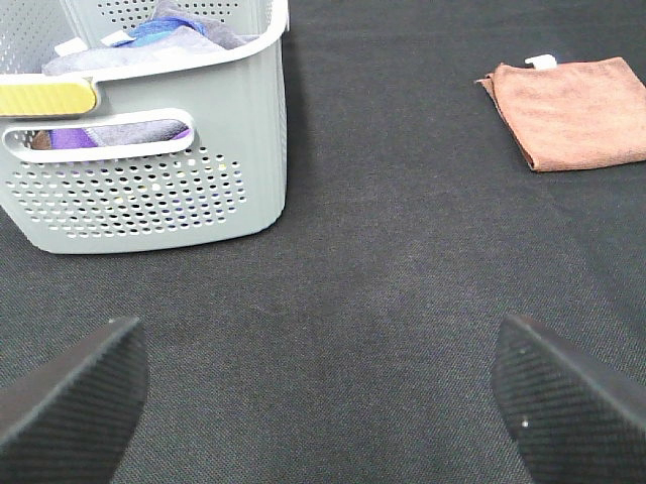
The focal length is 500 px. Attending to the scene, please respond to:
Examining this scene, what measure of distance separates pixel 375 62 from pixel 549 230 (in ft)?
0.978

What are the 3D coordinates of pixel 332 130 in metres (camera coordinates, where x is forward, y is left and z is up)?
(0.530, -0.012, 0.095)

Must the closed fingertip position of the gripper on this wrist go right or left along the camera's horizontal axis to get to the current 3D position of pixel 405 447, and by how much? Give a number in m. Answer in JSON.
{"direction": "right", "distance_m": 0.055}

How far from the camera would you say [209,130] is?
33.2 centimetres

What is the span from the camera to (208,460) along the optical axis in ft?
1.067

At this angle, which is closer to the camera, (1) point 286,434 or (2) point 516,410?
(2) point 516,410

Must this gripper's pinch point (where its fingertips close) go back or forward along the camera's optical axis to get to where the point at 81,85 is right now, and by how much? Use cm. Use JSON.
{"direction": "forward", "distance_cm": 16.5}

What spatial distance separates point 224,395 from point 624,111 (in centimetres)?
47.4

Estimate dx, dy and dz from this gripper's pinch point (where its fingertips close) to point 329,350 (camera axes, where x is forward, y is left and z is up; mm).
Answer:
(251, -6, -66)

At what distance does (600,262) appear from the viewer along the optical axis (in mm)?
416

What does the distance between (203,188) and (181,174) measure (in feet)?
0.071

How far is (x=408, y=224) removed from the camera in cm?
44.6

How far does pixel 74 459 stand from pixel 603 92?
59.2 centimetres

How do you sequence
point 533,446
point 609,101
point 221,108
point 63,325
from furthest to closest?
point 609,101
point 63,325
point 221,108
point 533,446

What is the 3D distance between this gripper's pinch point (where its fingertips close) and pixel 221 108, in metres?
0.233

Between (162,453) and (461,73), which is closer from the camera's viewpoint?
(162,453)

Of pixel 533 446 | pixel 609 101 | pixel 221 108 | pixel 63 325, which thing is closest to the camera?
pixel 533 446

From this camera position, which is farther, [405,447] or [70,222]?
[70,222]

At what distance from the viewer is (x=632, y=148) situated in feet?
1.584

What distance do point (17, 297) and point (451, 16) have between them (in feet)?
1.971

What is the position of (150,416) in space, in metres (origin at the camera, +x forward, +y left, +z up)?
(0.338, 0.114, -0.133)

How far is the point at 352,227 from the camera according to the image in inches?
17.47

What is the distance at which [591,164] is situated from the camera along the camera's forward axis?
0.482 m

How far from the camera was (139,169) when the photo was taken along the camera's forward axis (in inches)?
13.75

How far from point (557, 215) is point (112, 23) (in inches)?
20.25

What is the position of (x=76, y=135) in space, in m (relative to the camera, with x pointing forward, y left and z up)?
(0.402, 0.196, 0.068)

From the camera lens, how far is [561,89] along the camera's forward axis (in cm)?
54.0
